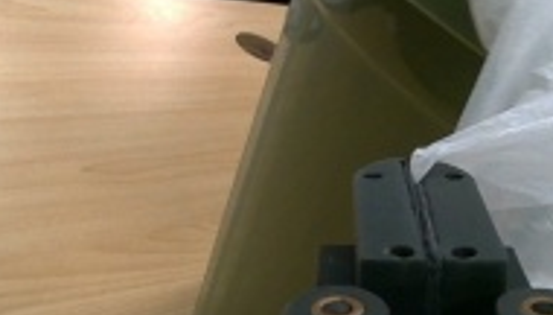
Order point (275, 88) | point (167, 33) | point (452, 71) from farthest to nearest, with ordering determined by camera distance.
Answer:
point (167, 33), point (275, 88), point (452, 71)

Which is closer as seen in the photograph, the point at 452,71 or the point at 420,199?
the point at 420,199

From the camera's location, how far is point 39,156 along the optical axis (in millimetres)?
348

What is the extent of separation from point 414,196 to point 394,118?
61 mm

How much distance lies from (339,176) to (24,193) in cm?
19.9

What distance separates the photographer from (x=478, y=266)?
8.1 centimetres

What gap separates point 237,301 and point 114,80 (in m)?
0.244

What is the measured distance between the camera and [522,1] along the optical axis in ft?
0.411

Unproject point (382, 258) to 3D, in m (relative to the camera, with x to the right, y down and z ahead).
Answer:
(0.014, 0.013, 0.083)

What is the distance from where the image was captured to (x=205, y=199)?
369 millimetres

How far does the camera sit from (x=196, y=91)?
1.530 feet

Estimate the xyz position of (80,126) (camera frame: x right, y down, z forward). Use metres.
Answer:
(-0.109, -0.016, 0.381)

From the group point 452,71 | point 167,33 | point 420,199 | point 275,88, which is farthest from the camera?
point 167,33

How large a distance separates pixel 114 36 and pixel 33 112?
0.126 metres

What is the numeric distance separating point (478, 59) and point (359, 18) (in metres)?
0.033

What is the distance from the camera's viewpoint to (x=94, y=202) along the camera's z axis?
0.334 meters

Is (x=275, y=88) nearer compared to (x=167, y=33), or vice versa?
(x=275, y=88)

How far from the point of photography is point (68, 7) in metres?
0.492

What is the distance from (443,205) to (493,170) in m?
0.025

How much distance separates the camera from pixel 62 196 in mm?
328

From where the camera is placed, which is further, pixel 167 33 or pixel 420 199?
pixel 167 33

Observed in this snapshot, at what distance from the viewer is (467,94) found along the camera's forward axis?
14.7 cm

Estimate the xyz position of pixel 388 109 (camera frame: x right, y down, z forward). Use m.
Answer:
(0.029, -0.012, 0.160)
